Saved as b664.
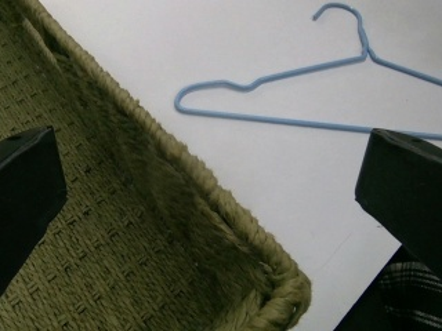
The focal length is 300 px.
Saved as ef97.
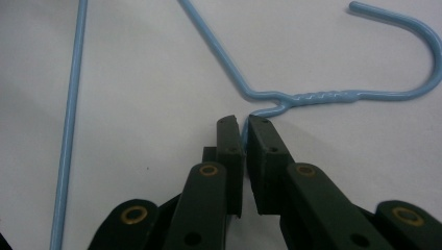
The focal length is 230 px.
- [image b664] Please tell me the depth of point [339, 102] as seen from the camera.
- The distance from the camera to point [339, 102] is 295 mm.
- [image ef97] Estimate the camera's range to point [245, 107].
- In camera coordinates, point [245, 107] has a depth of 105 mm.
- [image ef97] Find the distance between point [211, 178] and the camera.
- The distance from the camera to point [211, 178] is 64 mm.
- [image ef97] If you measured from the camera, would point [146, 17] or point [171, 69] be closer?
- Comparing how far point [146, 17] and point [171, 69] are from the camera, the nearer is point [171, 69].
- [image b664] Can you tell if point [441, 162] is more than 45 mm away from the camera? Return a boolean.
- true
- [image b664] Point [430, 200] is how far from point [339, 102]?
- Point [339, 102] and point [430, 200] are 240 mm apart.
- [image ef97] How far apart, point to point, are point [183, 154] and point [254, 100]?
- As the crow flies, point [183, 154] to point [254, 100] is 44 mm.
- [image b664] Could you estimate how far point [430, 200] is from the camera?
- Point [430, 200] appears at a camera distance of 73 mm.
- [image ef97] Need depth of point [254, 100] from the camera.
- The camera sees point [254, 100] at a depth of 114 mm.
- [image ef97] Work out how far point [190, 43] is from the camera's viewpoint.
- The distance from the camera to point [190, 43] is 134 mm.
